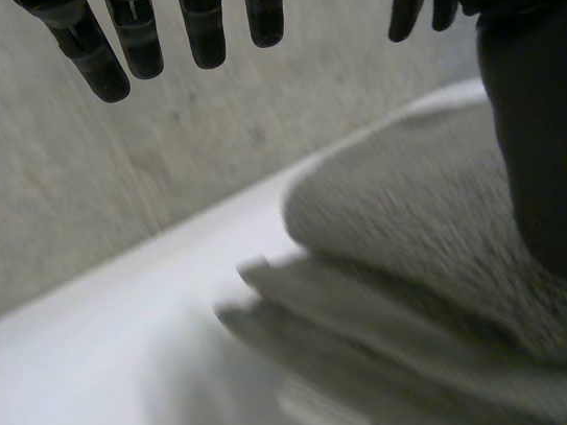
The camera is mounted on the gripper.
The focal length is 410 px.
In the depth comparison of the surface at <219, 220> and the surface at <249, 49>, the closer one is the surface at <219, 220>.
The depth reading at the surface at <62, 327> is 0.40 meters.
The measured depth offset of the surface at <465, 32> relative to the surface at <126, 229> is 0.31 meters.
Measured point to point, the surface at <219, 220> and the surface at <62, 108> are 0.26 meters apart.
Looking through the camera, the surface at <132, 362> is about 0.29 meters away.
